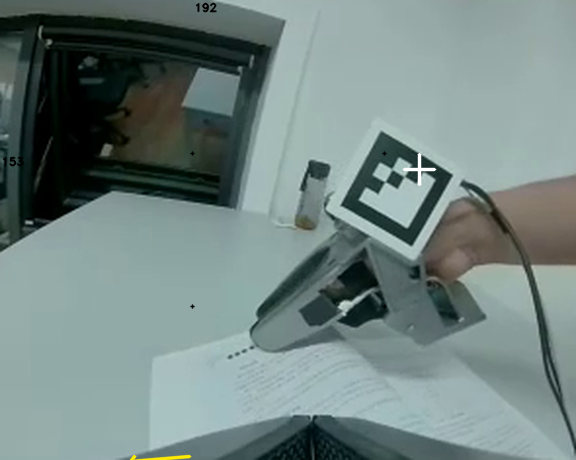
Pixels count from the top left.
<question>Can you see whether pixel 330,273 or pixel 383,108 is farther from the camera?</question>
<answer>pixel 383,108</answer>
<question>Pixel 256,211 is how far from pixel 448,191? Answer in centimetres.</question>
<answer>~80.3 cm</answer>
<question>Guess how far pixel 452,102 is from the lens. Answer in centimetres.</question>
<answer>~91.4 cm</answer>
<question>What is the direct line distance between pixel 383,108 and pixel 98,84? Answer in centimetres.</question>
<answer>~140.7 cm</answer>
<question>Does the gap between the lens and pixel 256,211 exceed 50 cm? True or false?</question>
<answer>true</answer>
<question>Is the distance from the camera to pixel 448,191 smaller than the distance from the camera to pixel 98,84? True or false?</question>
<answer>true</answer>
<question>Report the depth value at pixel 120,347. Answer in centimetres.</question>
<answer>~23.9 cm</answer>
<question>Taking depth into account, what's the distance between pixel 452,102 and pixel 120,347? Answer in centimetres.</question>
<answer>~112.8 cm</answer>
